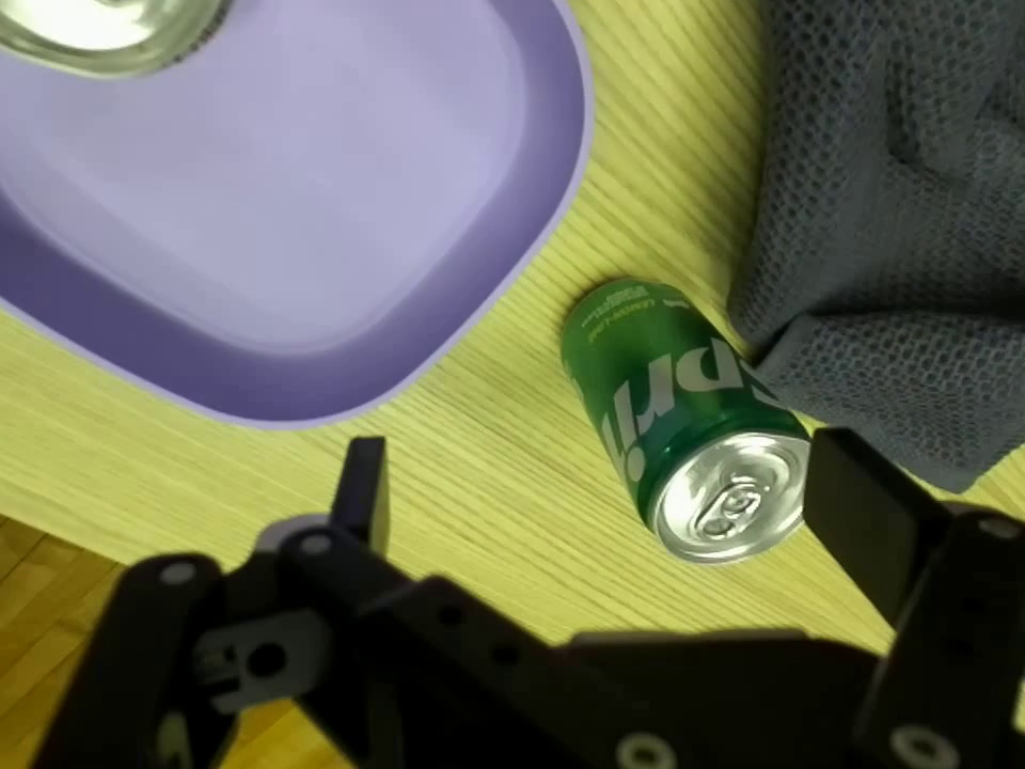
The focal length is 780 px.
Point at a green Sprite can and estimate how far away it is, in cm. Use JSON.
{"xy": [707, 444], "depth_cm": 23.9}
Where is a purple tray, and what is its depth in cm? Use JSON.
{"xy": [256, 217], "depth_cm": 27.7}
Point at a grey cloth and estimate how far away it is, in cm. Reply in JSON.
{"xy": [930, 297], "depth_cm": 31.6}
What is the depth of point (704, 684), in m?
0.090
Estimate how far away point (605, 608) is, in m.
0.418
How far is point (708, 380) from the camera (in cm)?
25.8
